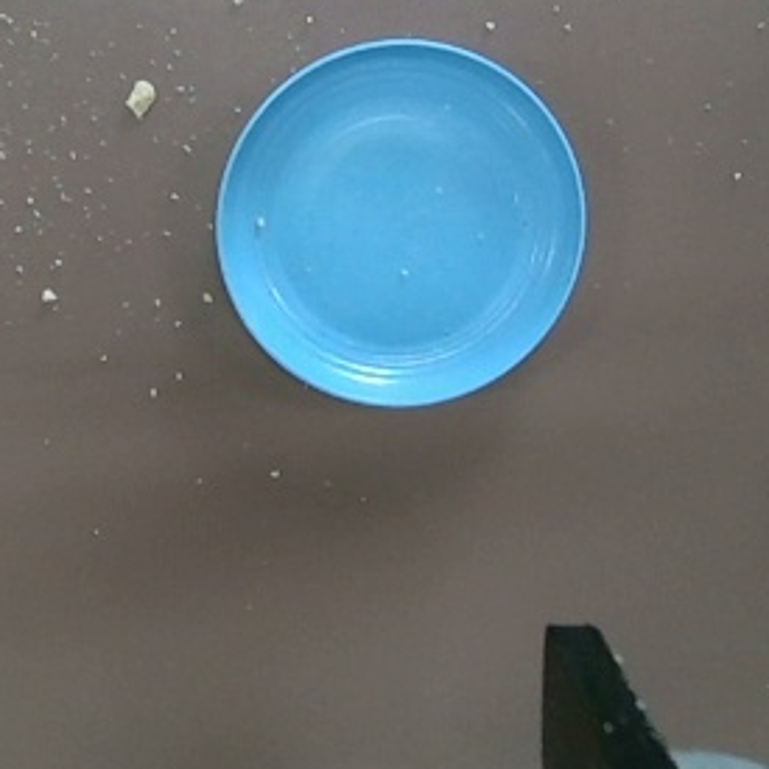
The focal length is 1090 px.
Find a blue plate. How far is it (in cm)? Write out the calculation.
Location: (404, 199)
Endpoints: (236, 306), (566, 141)
Apparent size = sqrt((566 - 236)**2 + (306 - 141)**2) = 369 px
Physical size ~ 19.7 cm
Distance from the camera = focal length * physical size / apparent size = 1090 * 19.7 / 369 = 58.2 cm
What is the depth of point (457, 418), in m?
0.62
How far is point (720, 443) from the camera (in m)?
0.62
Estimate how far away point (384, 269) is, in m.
0.60
